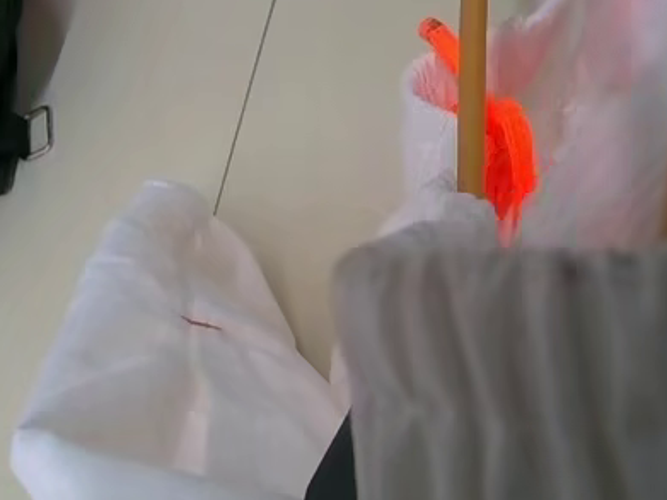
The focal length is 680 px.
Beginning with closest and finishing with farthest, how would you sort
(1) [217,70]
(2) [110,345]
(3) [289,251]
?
(2) [110,345] < (3) [289,251] < (1) [217,70]

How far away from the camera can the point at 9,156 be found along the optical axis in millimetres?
422

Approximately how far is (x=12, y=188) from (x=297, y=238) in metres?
0.219

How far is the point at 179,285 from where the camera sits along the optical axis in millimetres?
219

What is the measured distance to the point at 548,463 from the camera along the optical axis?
2.30 inches

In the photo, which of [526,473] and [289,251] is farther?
[289,251]

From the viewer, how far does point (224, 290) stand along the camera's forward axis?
0.226 m

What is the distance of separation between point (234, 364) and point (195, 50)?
9.29 inches

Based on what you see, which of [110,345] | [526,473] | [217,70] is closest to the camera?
[526,473]

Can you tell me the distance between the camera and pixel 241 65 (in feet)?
1.181

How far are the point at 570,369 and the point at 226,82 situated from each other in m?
0.326

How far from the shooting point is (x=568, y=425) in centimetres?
5.9

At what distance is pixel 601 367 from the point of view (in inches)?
2.30

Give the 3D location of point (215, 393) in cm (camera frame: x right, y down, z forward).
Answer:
(-3.4, 4.2, 19.9)

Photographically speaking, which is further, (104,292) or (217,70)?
(217,70)

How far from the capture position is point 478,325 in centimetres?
6.2

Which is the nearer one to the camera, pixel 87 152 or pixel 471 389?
pixel 471 389

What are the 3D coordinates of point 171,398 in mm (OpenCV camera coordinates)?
(-46, 42, 196)

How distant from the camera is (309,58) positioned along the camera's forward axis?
0.334 metres

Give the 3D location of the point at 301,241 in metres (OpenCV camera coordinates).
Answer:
(-0.013, -0.003, 0.286)

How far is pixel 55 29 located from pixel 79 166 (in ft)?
0.428

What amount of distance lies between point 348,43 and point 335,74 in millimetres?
17
